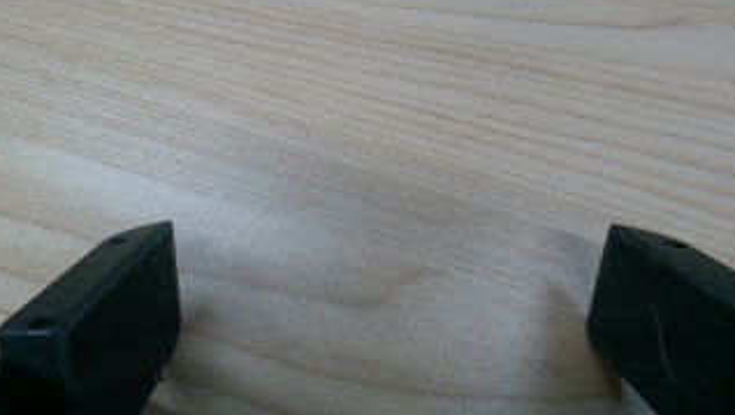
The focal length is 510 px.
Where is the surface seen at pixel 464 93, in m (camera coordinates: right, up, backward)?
(0.024, 0.028, -0.129)

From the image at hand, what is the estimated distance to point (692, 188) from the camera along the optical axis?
120 millimetres

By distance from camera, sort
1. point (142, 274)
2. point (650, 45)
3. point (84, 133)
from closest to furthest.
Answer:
1. point (142, 274)
2. point (84, 133)
3. point (650, 45)

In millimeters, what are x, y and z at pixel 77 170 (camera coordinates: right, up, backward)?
(-68, 9, -114)

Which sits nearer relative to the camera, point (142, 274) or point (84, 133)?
point (142, 274)

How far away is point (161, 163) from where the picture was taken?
0.116 meters

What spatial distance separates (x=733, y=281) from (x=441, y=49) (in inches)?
3.49

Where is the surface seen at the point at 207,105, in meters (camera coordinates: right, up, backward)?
(-0.040, 0.026, -0.125)

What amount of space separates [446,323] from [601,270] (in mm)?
30

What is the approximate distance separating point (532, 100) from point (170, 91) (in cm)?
9.1

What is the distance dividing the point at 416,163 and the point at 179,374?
0.225 ft

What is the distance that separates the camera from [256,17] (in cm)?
13.8

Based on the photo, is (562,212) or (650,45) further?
(650,45)

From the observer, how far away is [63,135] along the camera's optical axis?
0.118 m

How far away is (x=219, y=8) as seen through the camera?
139 millimetres

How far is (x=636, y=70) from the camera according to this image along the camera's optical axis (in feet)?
0.452

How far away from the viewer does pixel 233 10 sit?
13.9cm

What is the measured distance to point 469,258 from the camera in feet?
0.355

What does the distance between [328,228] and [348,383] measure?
33 millimetres

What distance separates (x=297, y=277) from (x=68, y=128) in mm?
70

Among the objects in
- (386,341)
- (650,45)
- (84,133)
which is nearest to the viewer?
(386,341)

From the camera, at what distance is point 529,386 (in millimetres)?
96
